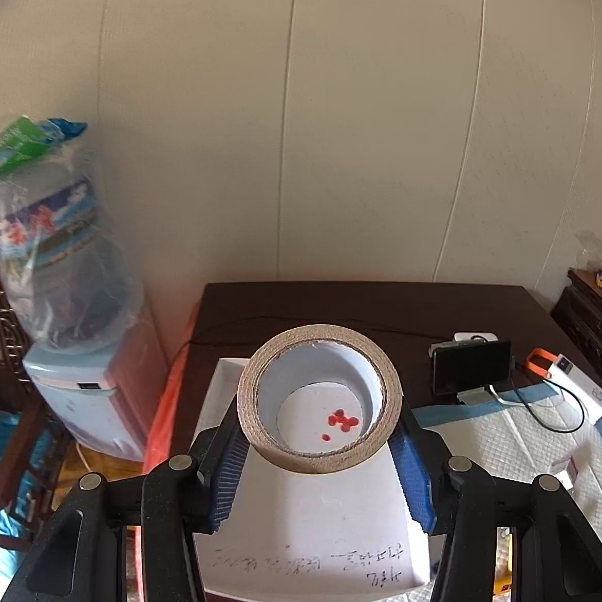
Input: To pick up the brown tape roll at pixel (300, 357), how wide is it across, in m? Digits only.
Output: 0.053
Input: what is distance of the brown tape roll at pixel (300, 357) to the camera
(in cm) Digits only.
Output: 11.6
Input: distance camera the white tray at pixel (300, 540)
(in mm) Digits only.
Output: 279
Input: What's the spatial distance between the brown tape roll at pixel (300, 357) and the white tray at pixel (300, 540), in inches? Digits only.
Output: 10.5
